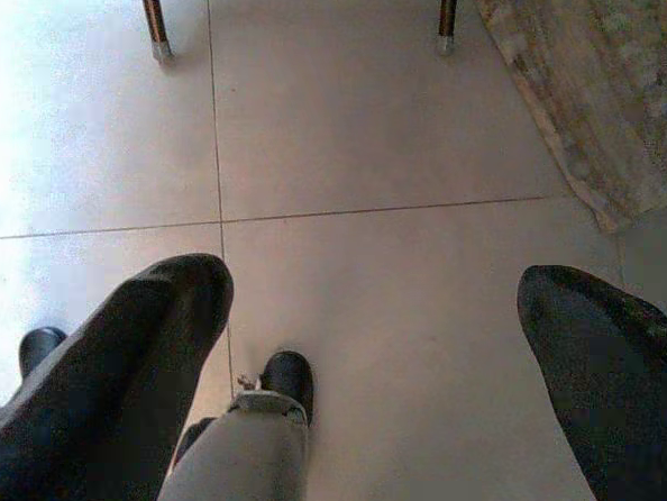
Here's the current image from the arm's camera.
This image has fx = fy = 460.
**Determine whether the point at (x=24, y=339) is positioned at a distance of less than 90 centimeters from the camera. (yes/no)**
Yes

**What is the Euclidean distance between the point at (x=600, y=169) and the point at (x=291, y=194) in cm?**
46 centimeters

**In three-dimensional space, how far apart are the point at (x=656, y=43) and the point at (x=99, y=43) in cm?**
82 centimeters

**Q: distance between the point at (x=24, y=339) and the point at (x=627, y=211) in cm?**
87 centimeters

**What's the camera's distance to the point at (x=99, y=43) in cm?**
63 centimeters

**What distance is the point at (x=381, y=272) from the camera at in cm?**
64 centimeters

